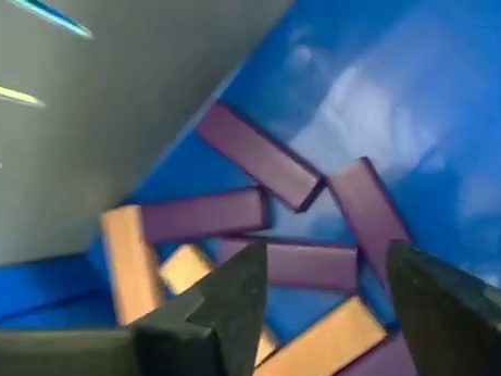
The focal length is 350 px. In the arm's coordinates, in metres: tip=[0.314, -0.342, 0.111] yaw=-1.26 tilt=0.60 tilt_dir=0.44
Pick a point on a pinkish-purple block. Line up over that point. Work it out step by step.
Pinkish-purple block: at (313, 266)
Spot straight below the gripper: (332, 266)
Error right in the picture ≈ -0.009 m
Error up in the picture ≈ 0.000 m
Picture right, in the arm's axes = (cos(yaw), sin(yaw)) = (cos(-1.26), sin(-1.26)) = (0.306, -0.952)
Picture up, in the arm's axes = (-sin(yaw), cos(yaw)) = (0.952, 0.306)
Move = error right × picture right + error up × picture up = -0.009 × (0.306, -0.952) + 0.000 × (0.952, 0.306) = (-0.003, 0.009) m
Goal = tip + move = (0.314, -0.342) + (-0.003, 0.009) = (0.311, -0.333) m
Length of the move = √((-0.003)² + 0.009²) = 0.009 m
Lined up before moving (within 0.02 m)? 0.009 < 0.02, so yes
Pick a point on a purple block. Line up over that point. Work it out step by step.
Purple block: at (272, 164)
Spot straight below the gripper: (332, 266)
Error right in the picture ≈ -0.031 m
Error up in the picture ≈ 0.052 m
Picture right, in the arm's axes = (cos(yaw), sin(yaw)) = (cos(-1.26), sin(-1.26)) = (0.306, -0.952)
Picture up, in the arm's axes = (-sin(yaw), cos(yaw)) = (0.952, 0.306)
Move = error right × picture right + error up × picture up = -0.031 × (0.306, -0.952) + 0.052 × (0.952, 0.306) = (0.040, 0.045) m
Goal = tip + move = (0.314, -0.342) + (0.040, 0.045) = (0.354, -0.297) m
Length of the move = √(0.040² + 0.045²) = 0.060 m
Lined up before moving (within 0.02 m)? 0.060 ≥ 0.02, so no
